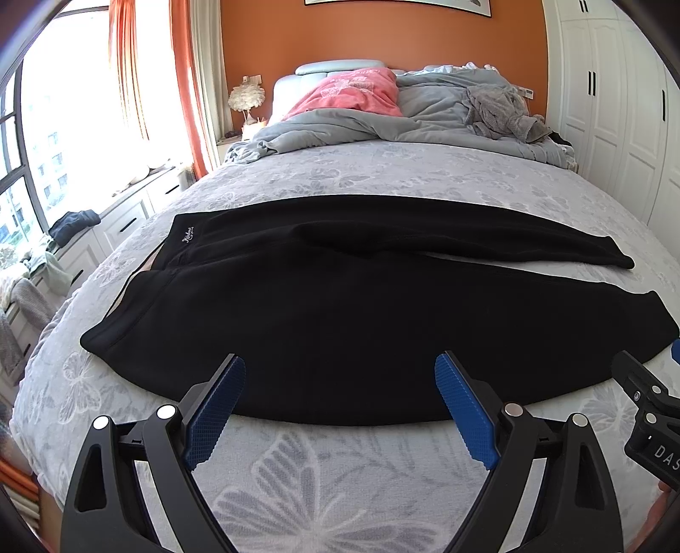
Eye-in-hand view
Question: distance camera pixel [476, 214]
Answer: around 380 mm

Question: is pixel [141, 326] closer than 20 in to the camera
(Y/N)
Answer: Y

